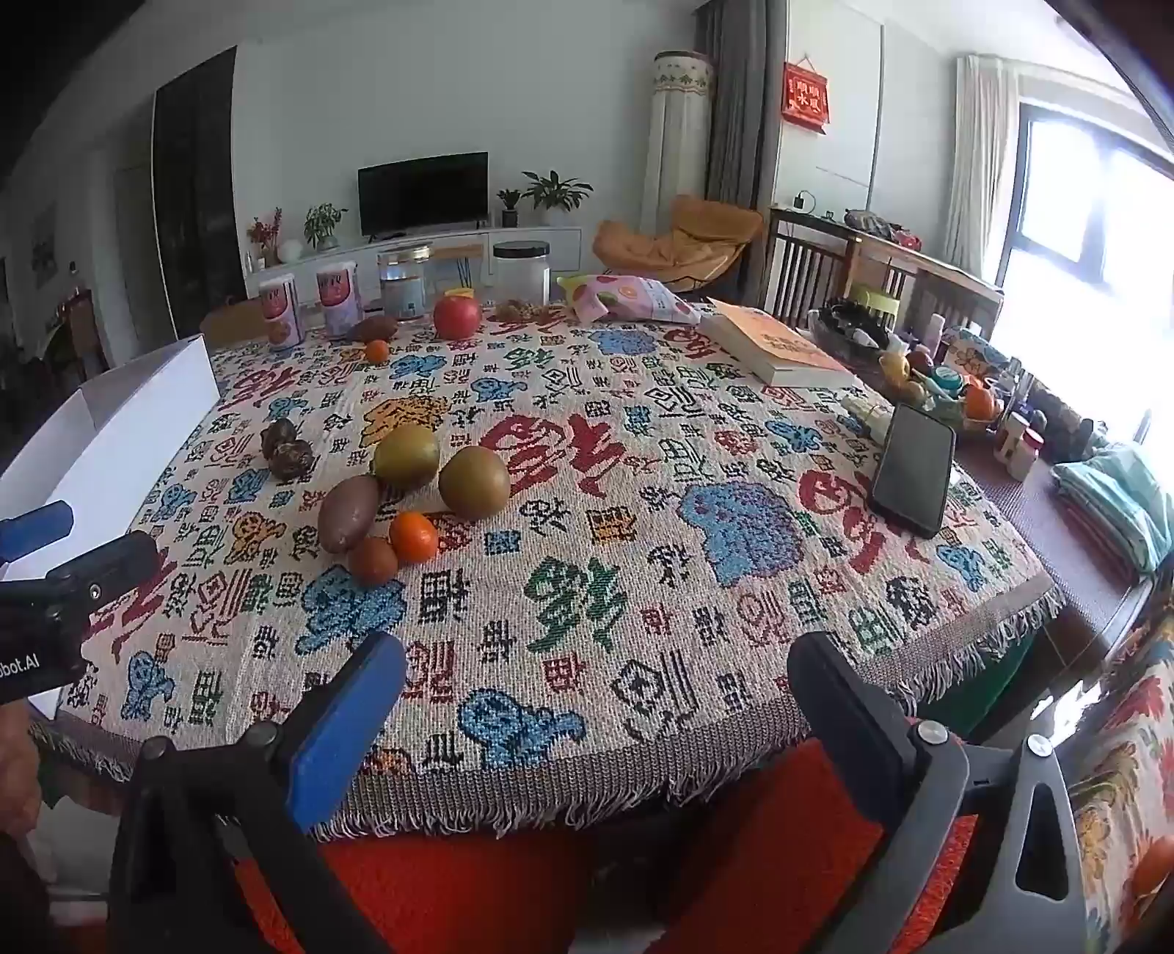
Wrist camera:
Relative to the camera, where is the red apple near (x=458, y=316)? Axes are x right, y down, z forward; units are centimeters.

[-17.8, -24.9, 54.3]

